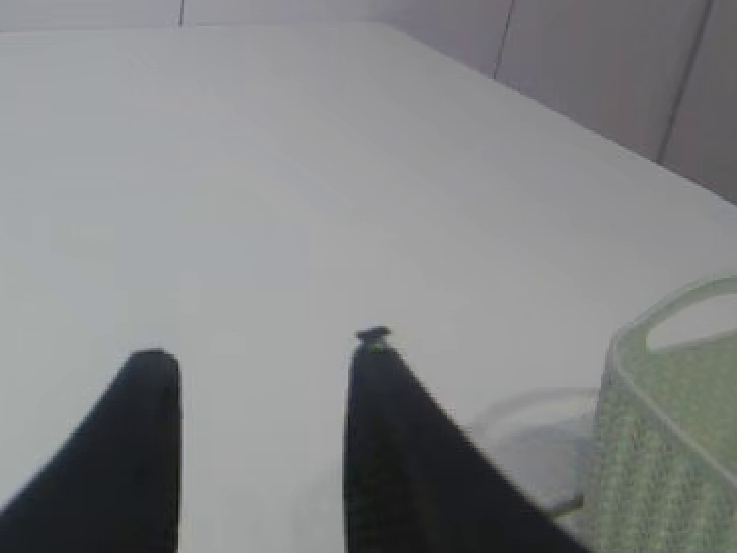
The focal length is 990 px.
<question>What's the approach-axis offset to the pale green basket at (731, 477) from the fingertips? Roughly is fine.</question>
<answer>About 13 cm.</answer>
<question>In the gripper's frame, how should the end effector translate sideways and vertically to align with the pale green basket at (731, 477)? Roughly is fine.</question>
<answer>Right: 13 cm; down: 11 cm.</answer>
